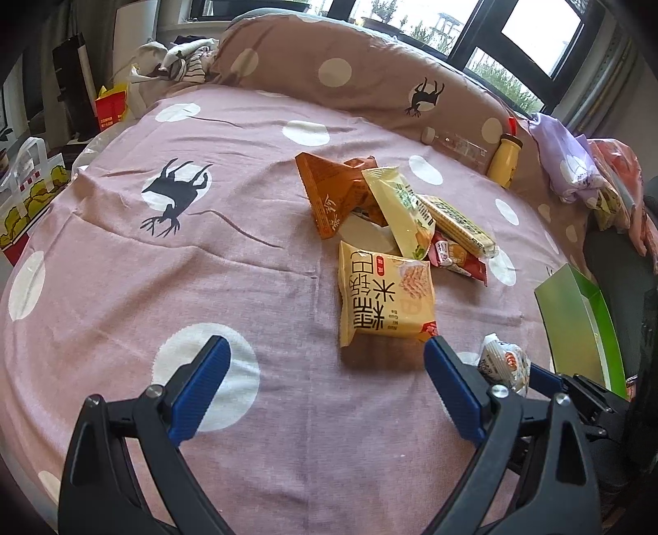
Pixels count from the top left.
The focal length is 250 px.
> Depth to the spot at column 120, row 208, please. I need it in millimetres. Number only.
161
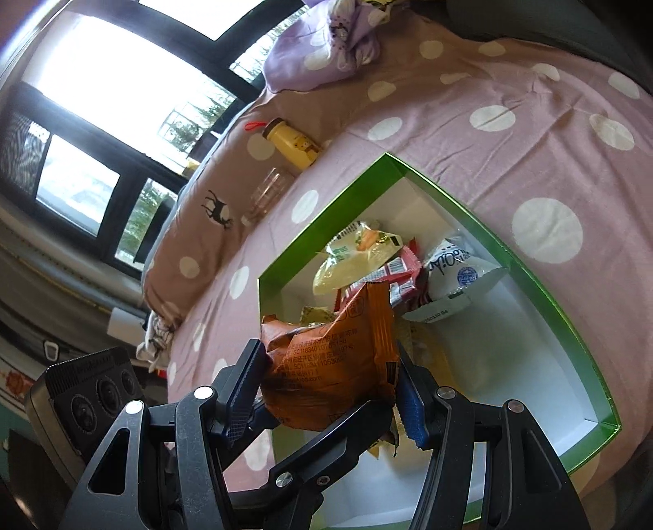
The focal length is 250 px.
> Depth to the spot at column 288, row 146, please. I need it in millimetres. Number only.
494
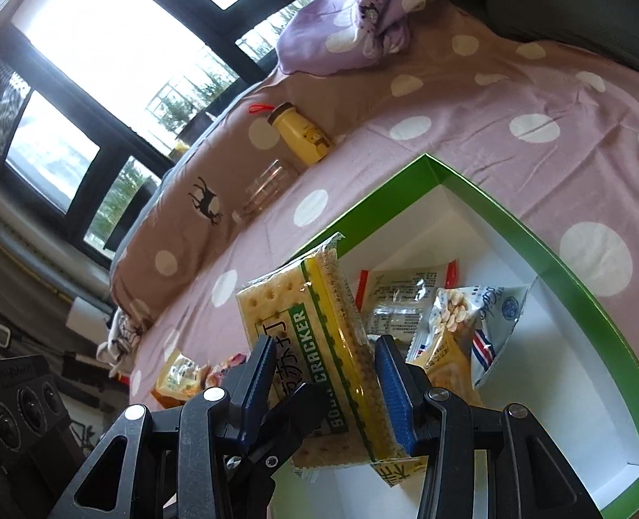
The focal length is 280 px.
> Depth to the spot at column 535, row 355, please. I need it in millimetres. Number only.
132
